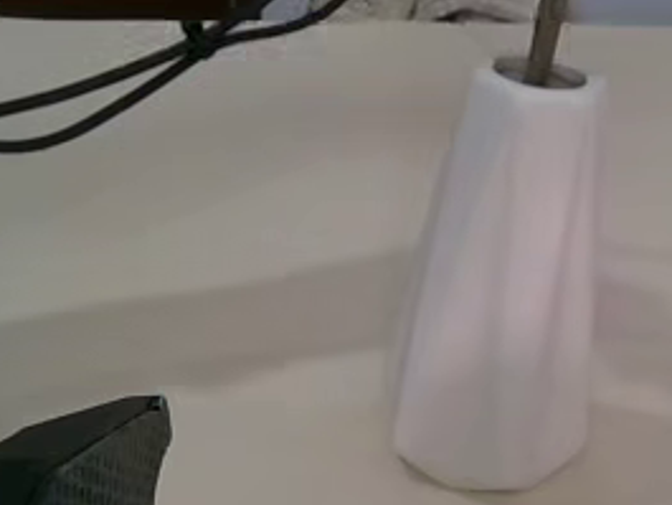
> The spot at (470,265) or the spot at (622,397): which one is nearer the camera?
The spot at (470,265).
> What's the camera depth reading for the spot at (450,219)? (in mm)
Roughly 330 mm.
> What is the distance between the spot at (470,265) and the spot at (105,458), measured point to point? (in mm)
Roughly 254 mm.
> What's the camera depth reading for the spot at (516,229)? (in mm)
Roughly 318 mm.
